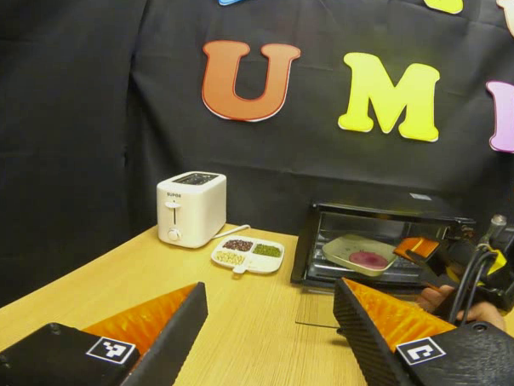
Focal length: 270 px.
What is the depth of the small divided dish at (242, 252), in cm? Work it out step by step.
True span ≈ 15.8 cm
Opposite edges: (213, 250), (281, 261)
Apparent span = √((281 - 213)² + (261 - 250)²) = 69 px
Distance = focal length × true span / apparent span = 270 × 15.8 / 69 = 61.8 cm
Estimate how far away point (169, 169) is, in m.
0.89
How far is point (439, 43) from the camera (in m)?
0.74
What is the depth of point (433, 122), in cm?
78.0
